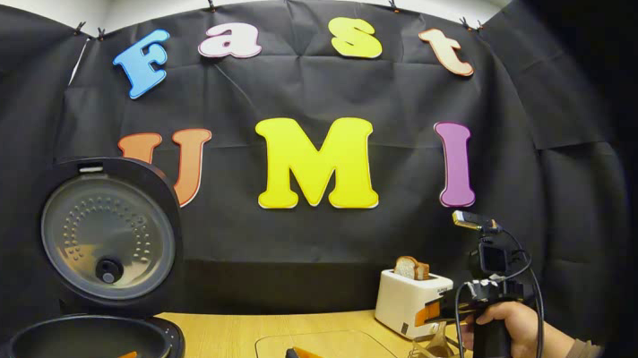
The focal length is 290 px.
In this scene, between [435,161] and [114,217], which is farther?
[435,161]

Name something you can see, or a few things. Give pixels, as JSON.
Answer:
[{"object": "clear container", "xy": [332, 352]}]

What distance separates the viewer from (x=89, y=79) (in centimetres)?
75.8

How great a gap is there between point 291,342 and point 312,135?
0.593 meters

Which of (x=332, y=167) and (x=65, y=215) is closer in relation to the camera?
(x=65, y=215)

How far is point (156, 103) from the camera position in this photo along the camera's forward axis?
0.790 m

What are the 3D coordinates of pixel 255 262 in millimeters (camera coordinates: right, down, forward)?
(-163, 252, 708)

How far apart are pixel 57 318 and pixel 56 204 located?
16.9 cm

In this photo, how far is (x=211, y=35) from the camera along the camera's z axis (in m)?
0.860

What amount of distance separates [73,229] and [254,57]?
800 millimetres

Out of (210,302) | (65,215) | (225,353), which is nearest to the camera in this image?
(65,215)

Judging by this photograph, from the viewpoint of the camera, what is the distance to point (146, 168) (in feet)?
0.858

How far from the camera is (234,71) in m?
0.828

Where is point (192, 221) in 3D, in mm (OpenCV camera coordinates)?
(-345, 129, 712)

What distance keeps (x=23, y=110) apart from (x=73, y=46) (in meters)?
0.417

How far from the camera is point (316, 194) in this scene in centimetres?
76.5

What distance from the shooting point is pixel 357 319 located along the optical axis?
0.682 meters

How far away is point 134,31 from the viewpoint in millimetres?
843
